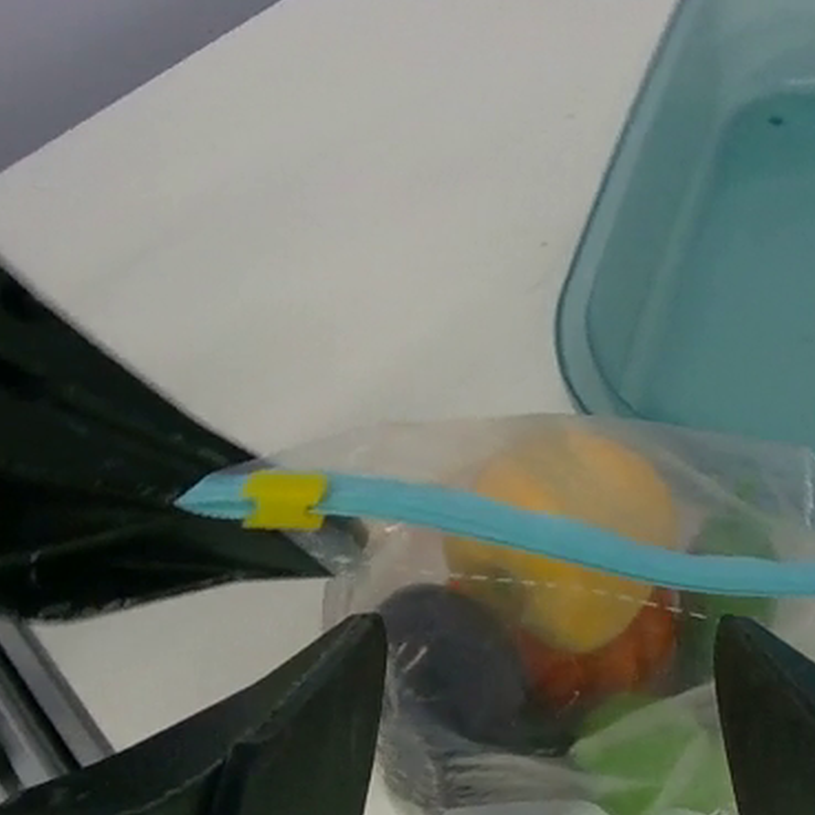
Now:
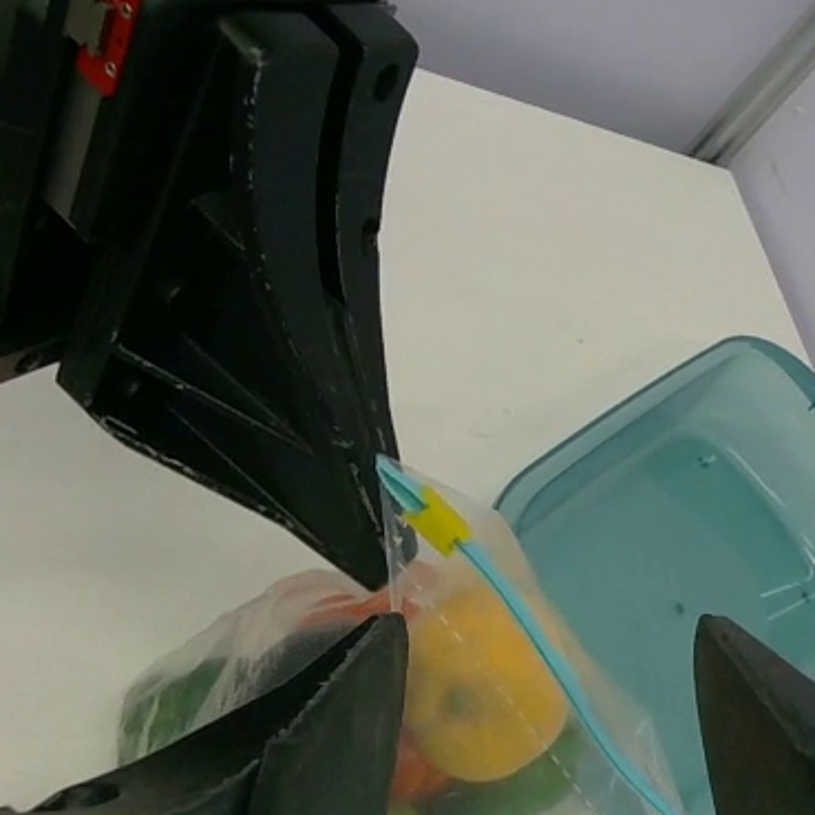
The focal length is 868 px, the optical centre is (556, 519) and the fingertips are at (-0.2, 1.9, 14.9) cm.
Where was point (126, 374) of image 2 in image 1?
[13, 573]
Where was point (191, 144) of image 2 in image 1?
out of view
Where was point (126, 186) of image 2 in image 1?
out of view
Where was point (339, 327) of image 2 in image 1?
[65, 407]
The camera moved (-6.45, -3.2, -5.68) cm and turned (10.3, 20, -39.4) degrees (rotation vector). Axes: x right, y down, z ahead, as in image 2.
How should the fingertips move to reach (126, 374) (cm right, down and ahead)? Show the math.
Same point in image 1: (13, 573)
Lens distortion: small
With the camera's turn undone = (13, 573) rotated by (-10.3, -20, 39.4) degrees = (-437, 160)
Shift in x = -437 - 126 = -563 px
Pixels from centre = -437 - 556 = -993 px
Depth = (focal length * move right - pixels from centre * move ahead) / shift = (868 * (-6.45) - (-993) * (-5.68)) / (-563) = (-5598.6 - 5640.24) / (-563) = -11238.84 / (-563) = 20.0 cm
Right of the camera = (x - centre x) * depth / focal length = (126 - 556) * 20.0 / 868 = -9.9 cm
Down from the camera = (y - centre y) * depth / focal length = (374 - 519) * 20.0 / 868 = -3.3 cm
Offset = (right, down, depth) - fingertips = (-9.9, -3.3, 20.0) - (-0.2, 1.9, 14.9) = (-9.7, -5.2, 5.1) cm
Is that point where the fingertips would close? no
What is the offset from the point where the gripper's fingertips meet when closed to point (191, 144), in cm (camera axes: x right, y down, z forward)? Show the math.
Same point in image 1: out of view, so can't triangulate
Estimated depth ≈ 15.5 cm
Right of the camera = (x - centre x) * depth / focal length = (191 - 556) * 15.5 / 868 = -6.5 cm
Down from the camera = (y - centre y) * depth / focal length = (144 - 519) * 15.5 / 868 = -6.7 cm
Offset = (right, down, depth) - fingertips = (-6.5, -6.7, 15.5) - (-0.2, 1.9, 14.9) = (-6.3, -8.6, 0.6) cm
Is that point where the fingertips would close? no
